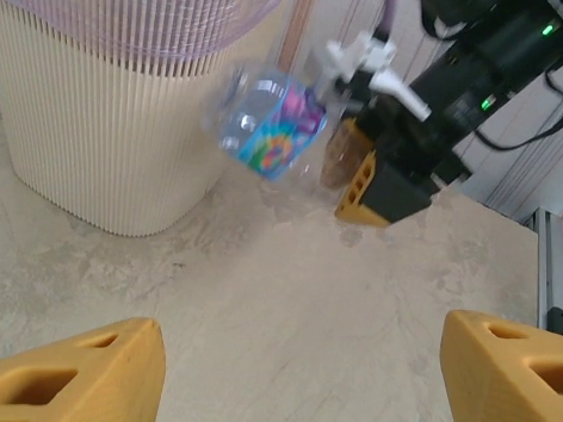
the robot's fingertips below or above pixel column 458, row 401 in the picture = Above.
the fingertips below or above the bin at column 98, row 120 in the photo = Below.
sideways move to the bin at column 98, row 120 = Left 6.3 inches.
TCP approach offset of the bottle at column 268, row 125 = 7.8 inches.
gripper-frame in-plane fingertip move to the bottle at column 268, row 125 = Left 0.7 inches and down 1.3 inches.
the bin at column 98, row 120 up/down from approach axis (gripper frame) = Down 2.4 inches.
